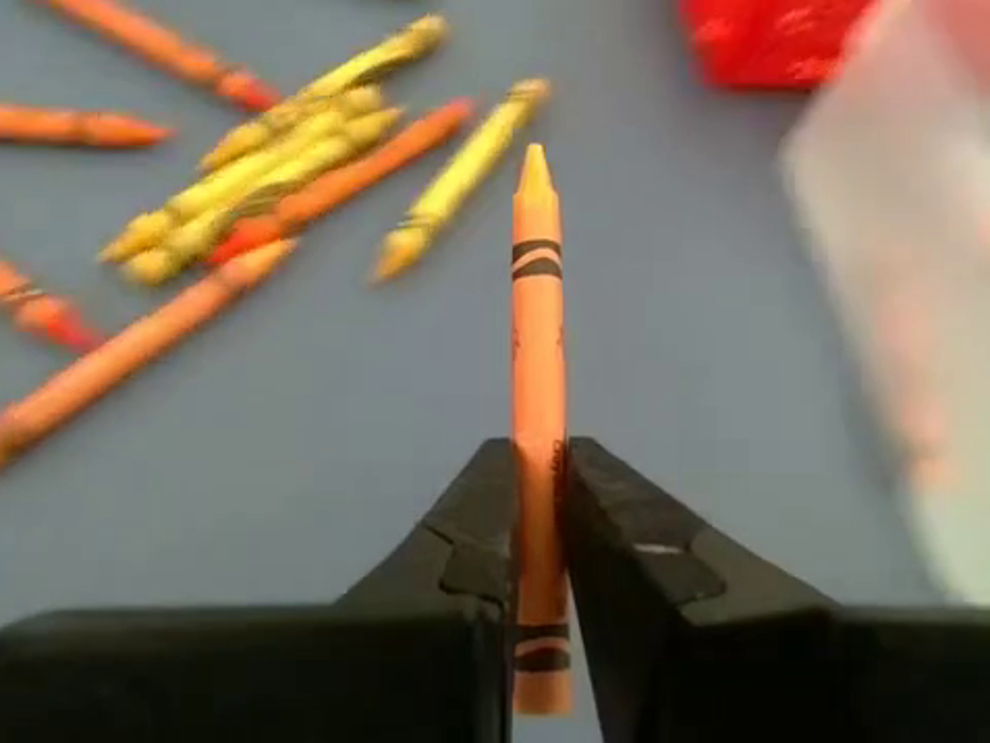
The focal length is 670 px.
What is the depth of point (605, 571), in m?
0.080
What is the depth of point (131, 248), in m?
0.175
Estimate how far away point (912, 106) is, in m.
0.186
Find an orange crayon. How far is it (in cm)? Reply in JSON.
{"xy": [542, 681], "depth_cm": 9.1}
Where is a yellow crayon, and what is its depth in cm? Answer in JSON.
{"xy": [191, 241], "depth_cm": 17.6}
